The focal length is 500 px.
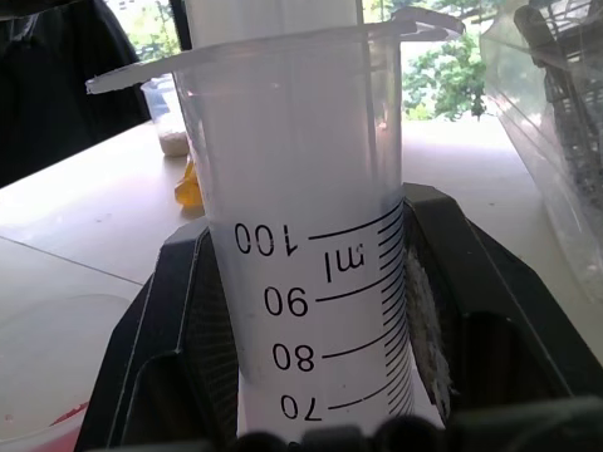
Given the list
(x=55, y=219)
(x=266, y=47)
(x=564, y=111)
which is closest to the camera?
(x=266, y=47)

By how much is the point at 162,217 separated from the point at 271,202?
43.9 centimetres

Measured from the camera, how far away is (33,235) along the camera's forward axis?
1.585ft

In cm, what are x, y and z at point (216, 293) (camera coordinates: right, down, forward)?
(-1.4, 1.1, 8.2)

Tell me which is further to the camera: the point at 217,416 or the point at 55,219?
the point at 55,219

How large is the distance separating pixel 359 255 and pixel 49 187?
0.620 metres

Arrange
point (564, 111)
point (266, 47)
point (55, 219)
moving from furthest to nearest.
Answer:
point (55, 219) > point (564, 111) > point (266, 47)

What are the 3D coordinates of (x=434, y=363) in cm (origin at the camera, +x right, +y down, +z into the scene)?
(1.9, 2.0, 7.5)

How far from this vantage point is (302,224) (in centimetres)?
7.5

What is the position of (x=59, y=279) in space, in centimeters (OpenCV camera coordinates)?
(-20.1, 4.5, 40.0)

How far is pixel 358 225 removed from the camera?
0.076 metres

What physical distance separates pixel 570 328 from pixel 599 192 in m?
0.274

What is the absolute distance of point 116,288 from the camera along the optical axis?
381 millimetres

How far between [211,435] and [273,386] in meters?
0.023

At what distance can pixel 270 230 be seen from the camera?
7.6 centimetres

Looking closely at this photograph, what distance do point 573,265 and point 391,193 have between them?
28.2cm

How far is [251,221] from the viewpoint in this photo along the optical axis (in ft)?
0.250

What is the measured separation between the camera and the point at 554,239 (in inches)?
13.67

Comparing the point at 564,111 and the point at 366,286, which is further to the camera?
the point at 564,111

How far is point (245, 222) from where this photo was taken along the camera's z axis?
0.077 meters

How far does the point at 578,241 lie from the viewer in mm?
317

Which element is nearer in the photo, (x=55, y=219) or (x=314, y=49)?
(x=314, y=49)

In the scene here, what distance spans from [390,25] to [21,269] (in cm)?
44.3
